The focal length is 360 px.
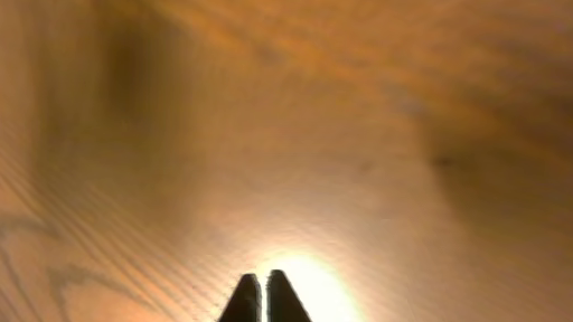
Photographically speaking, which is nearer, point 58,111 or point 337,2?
point 337,2

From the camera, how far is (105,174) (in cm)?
26.3

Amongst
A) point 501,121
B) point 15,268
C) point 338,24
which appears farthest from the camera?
point 15,268

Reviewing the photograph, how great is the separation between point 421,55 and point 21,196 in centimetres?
32.4

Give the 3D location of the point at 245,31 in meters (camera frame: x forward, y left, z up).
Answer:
(0.232, 0.026, 0.082)

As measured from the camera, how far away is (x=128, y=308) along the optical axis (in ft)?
0.809

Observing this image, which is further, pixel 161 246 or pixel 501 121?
pixel 161 246

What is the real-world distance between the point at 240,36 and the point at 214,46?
0.063 feet

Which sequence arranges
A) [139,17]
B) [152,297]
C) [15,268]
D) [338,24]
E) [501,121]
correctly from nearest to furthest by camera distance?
[501,121]
[338,24]
[152,297]
[139,17]
[15,268]

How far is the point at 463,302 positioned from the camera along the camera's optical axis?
18.0 cm

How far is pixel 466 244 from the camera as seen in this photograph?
0.181 meters

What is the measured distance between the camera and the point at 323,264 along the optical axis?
8.01 inches

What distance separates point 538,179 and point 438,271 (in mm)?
62

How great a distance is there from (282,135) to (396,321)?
0.118 metres

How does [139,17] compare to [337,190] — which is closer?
[337,190]

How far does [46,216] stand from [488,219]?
311 millimetres

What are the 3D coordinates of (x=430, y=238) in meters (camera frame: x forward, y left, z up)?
(0.187, -0.072, -0.039)

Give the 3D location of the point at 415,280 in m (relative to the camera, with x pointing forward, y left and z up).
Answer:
(0.187, -0.065, -0.061)

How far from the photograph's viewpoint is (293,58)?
0.719ft

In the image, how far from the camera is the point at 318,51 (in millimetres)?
214

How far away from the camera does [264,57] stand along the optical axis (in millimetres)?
226

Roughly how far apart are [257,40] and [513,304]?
19.6 centimetres

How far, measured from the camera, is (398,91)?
0.649 feet
